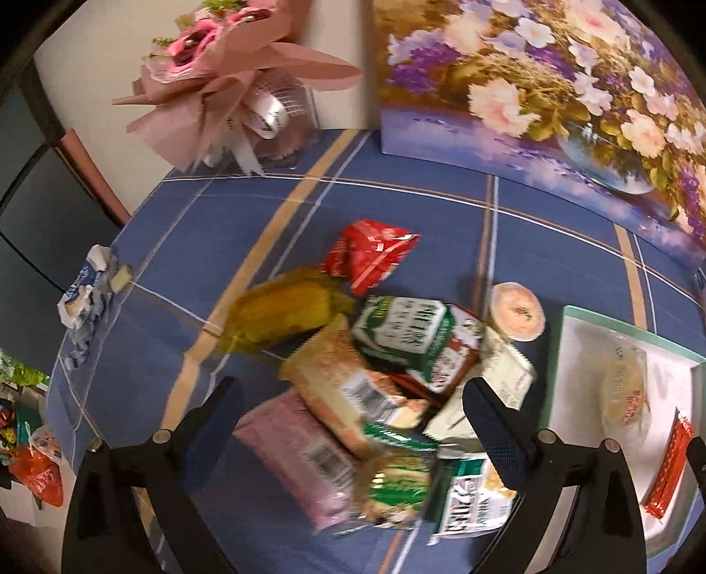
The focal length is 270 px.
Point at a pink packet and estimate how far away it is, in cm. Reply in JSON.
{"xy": [280, 431], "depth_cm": 15.7}
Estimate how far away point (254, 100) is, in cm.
21.5
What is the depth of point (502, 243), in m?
0.238
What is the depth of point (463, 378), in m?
0.164
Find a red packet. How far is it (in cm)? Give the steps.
Position in the image: (369, 250)
Edge pixels: (344, 229), (393, 270)
Size in the image = sqrt((393 - 344)^2 + (270 - 229)^2) = 64 px
True size: about 5.0 cm
Distance from the camera = focal length * true size / size in the image = 270 * 5.0 / 64 = 21.1 cm
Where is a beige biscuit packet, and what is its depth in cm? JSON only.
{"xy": [327, 371], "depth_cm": 17.0}
